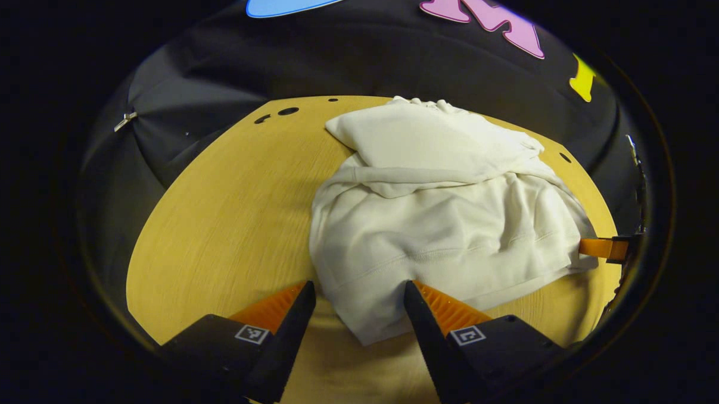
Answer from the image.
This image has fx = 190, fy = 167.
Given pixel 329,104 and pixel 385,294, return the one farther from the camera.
pixel 329,104
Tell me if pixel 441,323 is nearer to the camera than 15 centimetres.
yes
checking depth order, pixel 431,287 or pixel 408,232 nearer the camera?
pixel 431,287
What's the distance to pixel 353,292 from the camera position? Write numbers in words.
thirteen centimetres
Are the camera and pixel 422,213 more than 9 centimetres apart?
yes
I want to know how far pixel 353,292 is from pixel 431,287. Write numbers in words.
six centimetres
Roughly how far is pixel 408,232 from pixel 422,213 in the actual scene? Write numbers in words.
three centimetres
